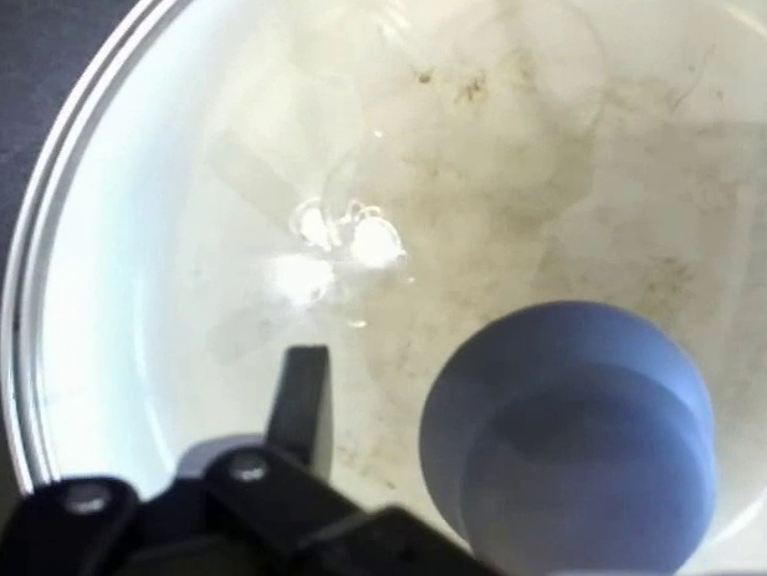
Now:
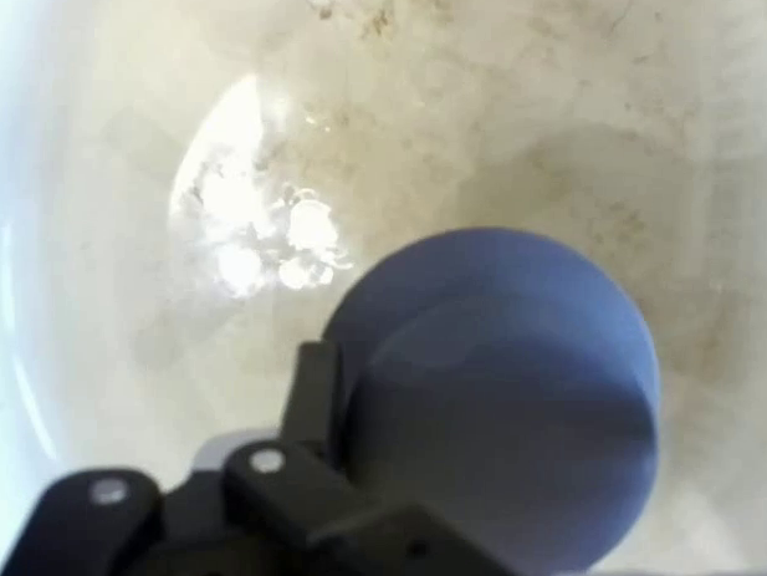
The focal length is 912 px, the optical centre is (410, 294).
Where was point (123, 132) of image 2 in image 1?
[241, 171]
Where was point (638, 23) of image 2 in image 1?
[700, 100]
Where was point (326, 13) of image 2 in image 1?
[426, 78]
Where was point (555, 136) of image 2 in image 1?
[619, 194]
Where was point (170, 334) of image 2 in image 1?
[268, 347]
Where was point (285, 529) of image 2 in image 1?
on the gripper
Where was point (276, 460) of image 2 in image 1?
on the gripper
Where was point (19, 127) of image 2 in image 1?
[157, 166]
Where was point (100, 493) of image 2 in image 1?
on the gripper
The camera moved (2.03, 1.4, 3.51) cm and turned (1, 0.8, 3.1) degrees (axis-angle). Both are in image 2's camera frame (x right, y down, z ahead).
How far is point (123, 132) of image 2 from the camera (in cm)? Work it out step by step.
Same point in image 1: (241, 171)
Lens distortion: small
Corrected for the turn = (241, 171) rotated by (-1, -0.8, -3.1) degrees = (222, 197)
Disparity in x = 222 - 123 = 99 px
Pixels from centre = 222 - 410 = -188 px
Depth = (focal length * move right - pixels from centre * move ahead) / disparity = (912 * 2.03 - (-188) * 3.51) / 99 = (1851.36 - (-659.88)) / 99 = 2511.24 / 99 = 25.4 cm
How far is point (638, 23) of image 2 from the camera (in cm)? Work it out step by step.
Same point in image 1: (700, 100)
Lens distortion: small
Corrected for the turn = (700, 100) rotated by (-1, -0.8, -3.1) degrees = (675, 102)
Disparity in y = 102 - 23 = 79 px
Pixels from centre = 102 - 294 = -192 px
Depth = (focal length * move down - pixels from centre * move ahead) / disparity = (912 * 1.4 - (-192) * 3.51) / 79 = (1276.8 - (-673.92)) / 79 = 1950.72 / 79 = 24.7 cm
